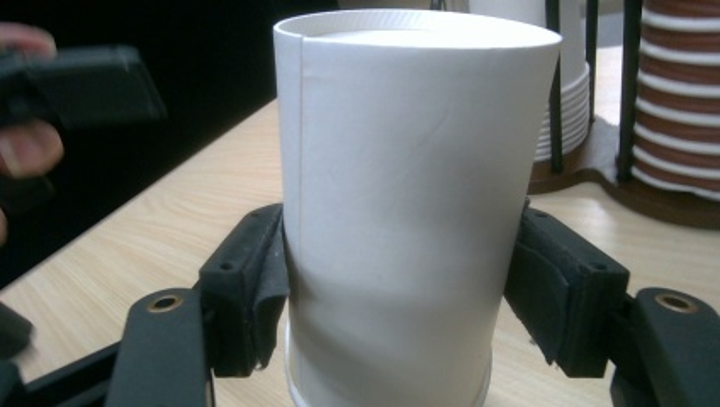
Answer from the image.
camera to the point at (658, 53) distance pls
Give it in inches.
~6.5 in
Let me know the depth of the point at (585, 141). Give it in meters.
~0.253 m
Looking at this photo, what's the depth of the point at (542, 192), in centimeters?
~24.5 cm
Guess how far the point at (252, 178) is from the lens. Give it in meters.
~0.418 m
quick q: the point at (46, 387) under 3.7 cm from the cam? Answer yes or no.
no
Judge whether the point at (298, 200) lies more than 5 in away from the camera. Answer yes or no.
no
